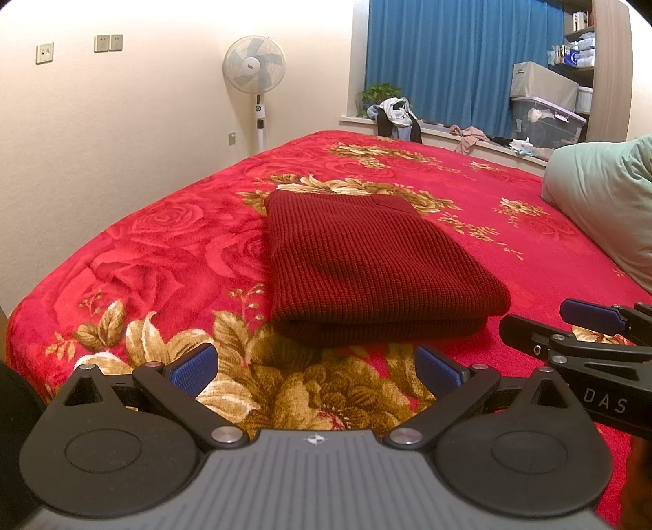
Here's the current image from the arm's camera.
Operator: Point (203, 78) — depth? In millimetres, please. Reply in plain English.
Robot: The range from the camera to point (203, 78) is 1552 millimetres.
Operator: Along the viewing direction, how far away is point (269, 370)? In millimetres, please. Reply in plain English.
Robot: The range from the camera to point (269, 370) is 280 millimetres.
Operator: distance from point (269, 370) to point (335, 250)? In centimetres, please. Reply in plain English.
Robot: Point (269, 370) and point (335, 250) sit about 13.4 centimetres from each other.
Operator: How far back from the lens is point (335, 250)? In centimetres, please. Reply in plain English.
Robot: The z-distance from the camera to point (335, 250) is 29.7 centimetres.
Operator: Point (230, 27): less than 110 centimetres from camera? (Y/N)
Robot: N
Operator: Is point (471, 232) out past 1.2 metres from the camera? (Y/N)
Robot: N
